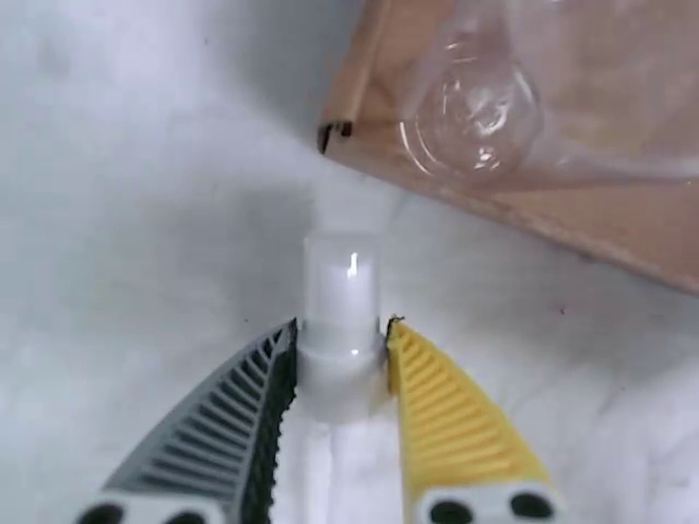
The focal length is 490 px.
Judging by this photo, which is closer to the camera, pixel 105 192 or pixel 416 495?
pixel 416 495

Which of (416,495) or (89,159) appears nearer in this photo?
(416,495)

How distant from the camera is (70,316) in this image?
0.14 m

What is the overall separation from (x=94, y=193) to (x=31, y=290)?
32 mm

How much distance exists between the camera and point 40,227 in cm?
13.6

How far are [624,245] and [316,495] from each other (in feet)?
0.39

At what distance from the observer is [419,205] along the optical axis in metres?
0.15

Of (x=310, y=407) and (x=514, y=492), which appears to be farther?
(x=310, y=407)

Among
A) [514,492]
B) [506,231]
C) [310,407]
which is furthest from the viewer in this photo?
[506,231]

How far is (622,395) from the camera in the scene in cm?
15.6

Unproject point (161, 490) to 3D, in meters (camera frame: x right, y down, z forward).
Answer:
(-0.030, 0.036, 0.078)

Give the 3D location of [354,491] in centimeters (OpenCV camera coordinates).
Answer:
(0.1, 6.8, 14.7)

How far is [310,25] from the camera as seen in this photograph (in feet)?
0.47

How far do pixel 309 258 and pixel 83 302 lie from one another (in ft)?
0.23

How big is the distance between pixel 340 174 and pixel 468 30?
5.5 centimetres

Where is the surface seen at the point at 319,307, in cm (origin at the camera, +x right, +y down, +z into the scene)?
(-0.7, 1.0, 11.5)

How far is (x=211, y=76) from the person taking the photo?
5.49 inches

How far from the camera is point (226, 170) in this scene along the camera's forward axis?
14.1cm

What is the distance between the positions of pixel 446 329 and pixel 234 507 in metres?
0.09

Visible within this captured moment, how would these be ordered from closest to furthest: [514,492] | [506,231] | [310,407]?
[514,492] → [310,407] → [506,231]

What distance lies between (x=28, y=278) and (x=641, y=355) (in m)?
0.18

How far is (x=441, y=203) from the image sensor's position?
148 millimetres

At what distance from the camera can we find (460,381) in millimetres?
104
